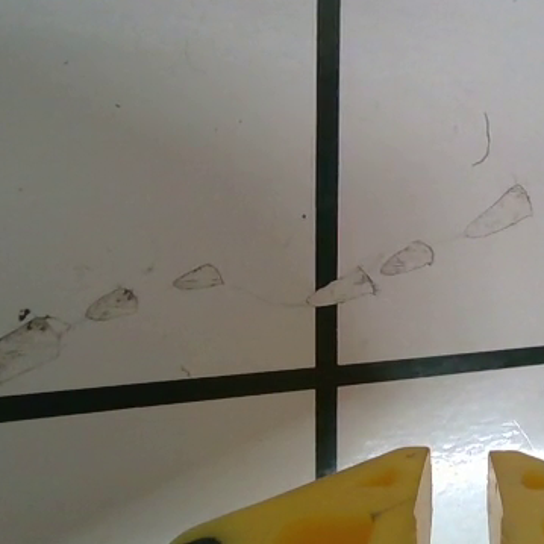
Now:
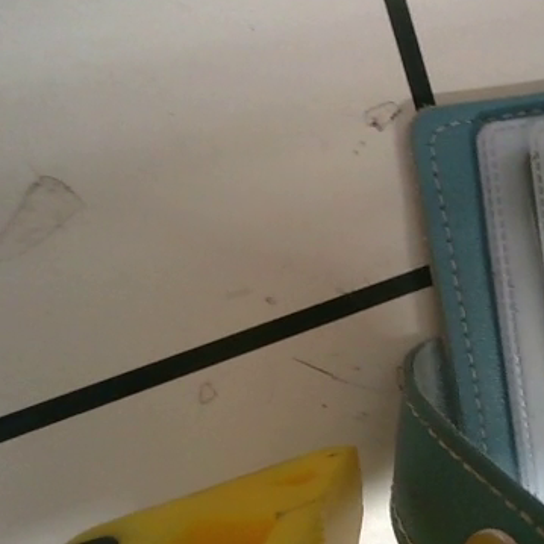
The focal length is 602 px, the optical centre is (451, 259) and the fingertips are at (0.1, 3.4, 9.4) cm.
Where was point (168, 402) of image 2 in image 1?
[527, 381]
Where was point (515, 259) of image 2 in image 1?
out of view
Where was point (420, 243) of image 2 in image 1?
out of view
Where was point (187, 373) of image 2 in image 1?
out of view
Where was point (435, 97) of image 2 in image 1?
out of view
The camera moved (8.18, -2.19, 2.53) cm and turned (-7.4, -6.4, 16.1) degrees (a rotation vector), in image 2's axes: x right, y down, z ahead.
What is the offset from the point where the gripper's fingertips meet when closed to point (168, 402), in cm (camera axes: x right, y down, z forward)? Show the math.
Same point in image 1: (527, 381)
Lens distortion: small
Corrected for the turn = (527, 381) rotated by (7.4, 6.4, -16.1) degrees = (615, 269)
Shift in x = 615 - 168 = 447 px
Pixels from centre = 615 - 451 = 164 px
Depth = (focal length · move right - pixels from centre · move ahead) / shift = (602 · 8.18 - 164 · 2.53) / 447 = (4924.36 - 414.92) / 447 = 4509.44 / 447 = 10.1 cm
Right of the camera = (x - centre x) · depth / focal length = (168 - 451) · 10.1 / 602 = -4.7 cm
Down from the camera = (y - centre y) · depth / focal length = (402 - 259) · 10.1 / 602 = 2.4 cm
Offset = (right, down, depth) - fingertips = (-4.7, 2.4, 10.1) - (0.1, 3.4, 9.4) = (-4.8, -1.0, 0.7) cm
Between the fingers? maybe
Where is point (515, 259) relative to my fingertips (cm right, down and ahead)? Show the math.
Same point in image 1: out of view, so can't triangulate
Depth by eye ≈ 11.3 cm
Right of the camera = (x - centre x) · depth / focal length = (515 - 451) · 11.3 / 602 = 1.2 cm
Down from the camera = (y - centre y) · depth / focal length = (259 - 259) · 11.3 / 602 = 0.0 cm
Offset = (right, down, depth) - fingertips = (1.2, 0.0, 11.3) - (0.1, 3.4, 9.4) = (1.1, -3.4, 1.9) cm
Between the fingers? no
